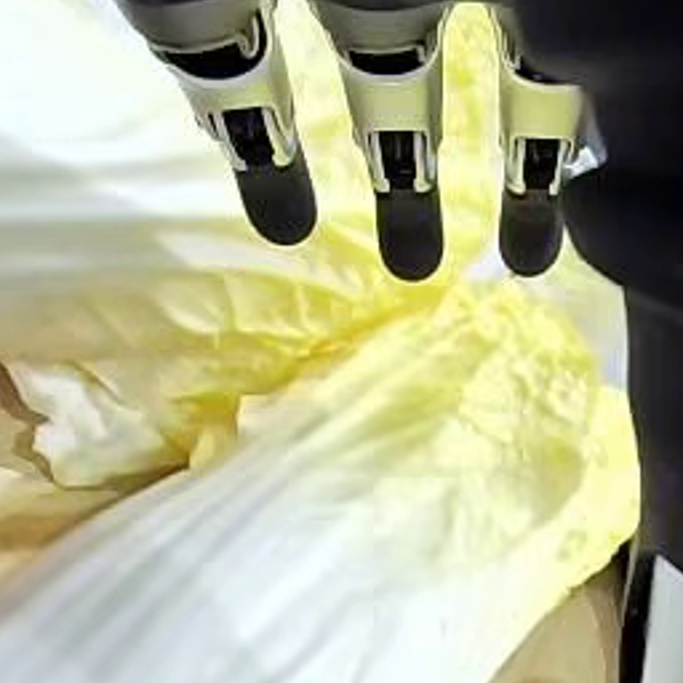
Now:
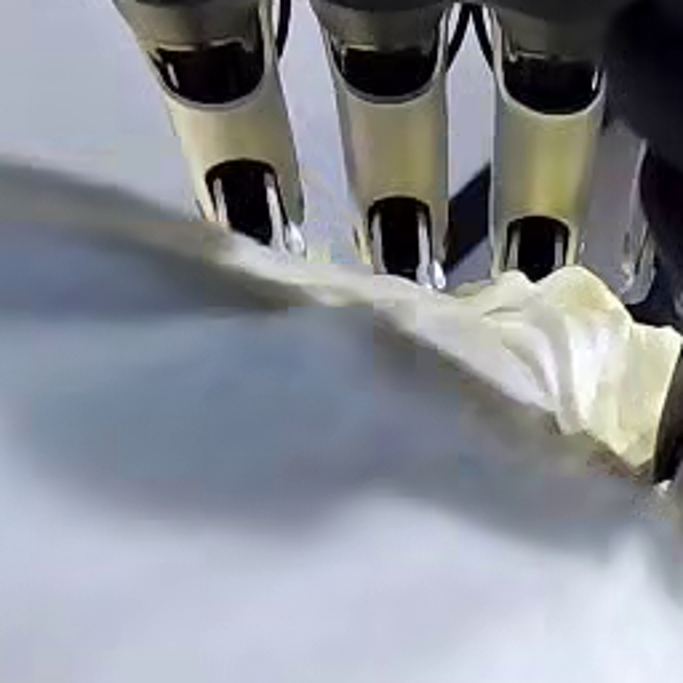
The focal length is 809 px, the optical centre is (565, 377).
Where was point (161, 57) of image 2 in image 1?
on the gripper
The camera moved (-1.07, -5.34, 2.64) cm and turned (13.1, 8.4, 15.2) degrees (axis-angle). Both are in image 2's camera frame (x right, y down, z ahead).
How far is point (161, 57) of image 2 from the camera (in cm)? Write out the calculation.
In image 1: it moves with the camera, so can't triangulate
Estimated depth ≈ 12.7 cm
